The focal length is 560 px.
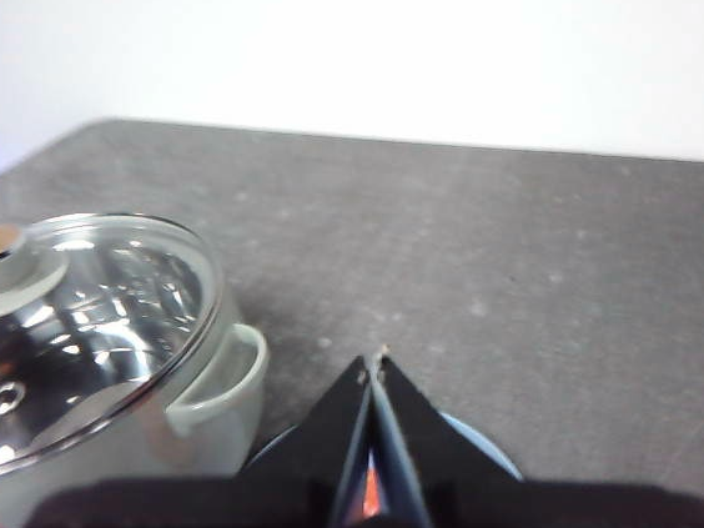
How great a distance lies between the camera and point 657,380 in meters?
0.431

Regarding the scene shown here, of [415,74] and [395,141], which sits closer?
[415,74]

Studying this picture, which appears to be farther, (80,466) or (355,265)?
(355,265)

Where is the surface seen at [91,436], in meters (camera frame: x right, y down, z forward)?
(-0.128, 0.085, 0.284)

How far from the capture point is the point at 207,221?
701mm

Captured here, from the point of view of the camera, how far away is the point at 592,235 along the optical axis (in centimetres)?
59.0

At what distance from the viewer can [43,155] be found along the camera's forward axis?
92.5 centimetres

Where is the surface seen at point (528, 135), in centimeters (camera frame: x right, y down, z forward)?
(24.2, -17.6, 76.4)

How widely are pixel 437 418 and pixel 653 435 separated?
36.8cm

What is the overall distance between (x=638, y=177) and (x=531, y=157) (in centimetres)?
13.5

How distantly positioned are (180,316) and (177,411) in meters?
0.153

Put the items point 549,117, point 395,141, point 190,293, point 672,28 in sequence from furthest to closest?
point 395,141 → point 549,117 → point 672,28 → point 190,293

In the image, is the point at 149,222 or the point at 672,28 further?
the point at 672,28

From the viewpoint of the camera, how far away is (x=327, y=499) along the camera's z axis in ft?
0.236

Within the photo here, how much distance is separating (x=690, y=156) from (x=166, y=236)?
2.094 feet

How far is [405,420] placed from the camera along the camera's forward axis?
9.6 cm

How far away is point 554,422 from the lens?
0.412 m

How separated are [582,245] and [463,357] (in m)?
0.203

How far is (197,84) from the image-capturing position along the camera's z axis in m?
0.922

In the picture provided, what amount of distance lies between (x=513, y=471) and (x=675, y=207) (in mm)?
396

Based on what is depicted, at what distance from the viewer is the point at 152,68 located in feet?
3.067

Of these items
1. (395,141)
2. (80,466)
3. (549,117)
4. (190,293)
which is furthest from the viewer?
(395,141)

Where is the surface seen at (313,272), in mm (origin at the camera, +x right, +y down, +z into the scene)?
(-40, 9, 593)
